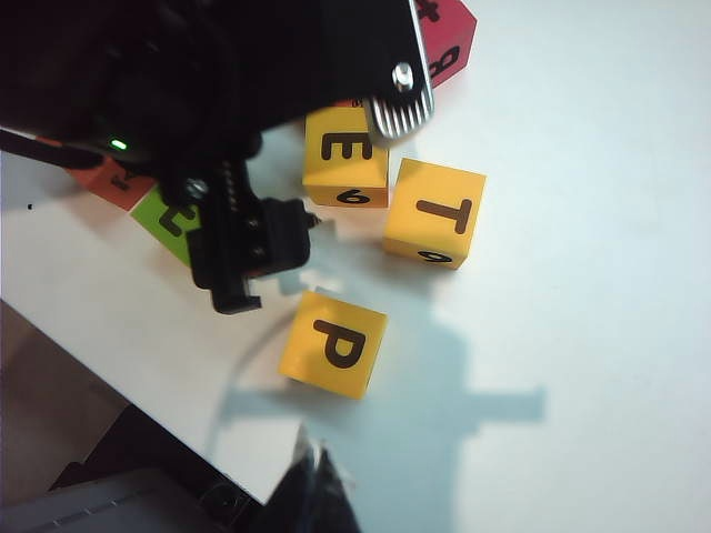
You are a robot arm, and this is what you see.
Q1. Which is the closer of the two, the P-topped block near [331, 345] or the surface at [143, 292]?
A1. the P-topped block near [331, 345]

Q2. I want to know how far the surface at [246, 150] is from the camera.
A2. 20.0 centimeters

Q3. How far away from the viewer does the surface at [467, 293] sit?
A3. 33.6 centimeters

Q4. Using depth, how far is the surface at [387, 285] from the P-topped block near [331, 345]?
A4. 7.2 centimeters

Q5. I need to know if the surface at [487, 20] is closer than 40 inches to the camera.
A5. yes

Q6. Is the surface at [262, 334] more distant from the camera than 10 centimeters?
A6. yes

